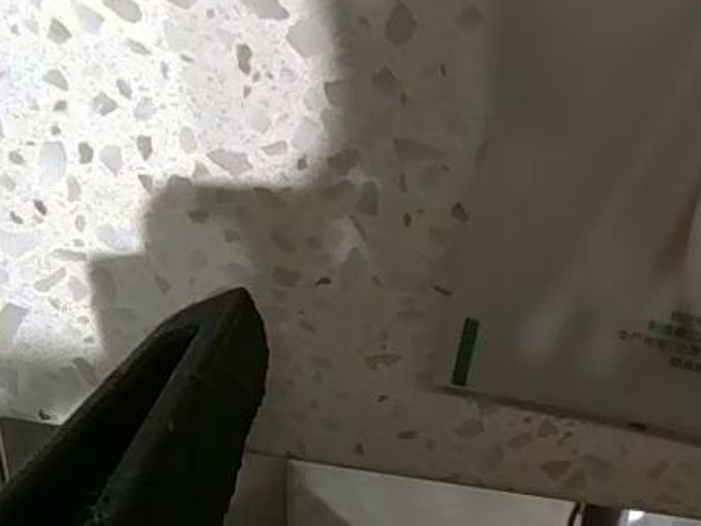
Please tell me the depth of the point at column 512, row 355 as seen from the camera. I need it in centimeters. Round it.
13 cm, roughly.

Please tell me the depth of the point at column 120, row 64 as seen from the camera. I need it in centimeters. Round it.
13 cm, roughly.

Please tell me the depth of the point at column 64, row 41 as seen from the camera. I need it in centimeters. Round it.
13 cm, roughly.

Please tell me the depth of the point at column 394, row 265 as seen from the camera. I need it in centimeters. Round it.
13 cm, roughly.

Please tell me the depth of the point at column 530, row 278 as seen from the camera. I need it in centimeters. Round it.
13 cm, roughly.

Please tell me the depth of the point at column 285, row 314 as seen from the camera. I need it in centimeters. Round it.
14 cm, roughly.

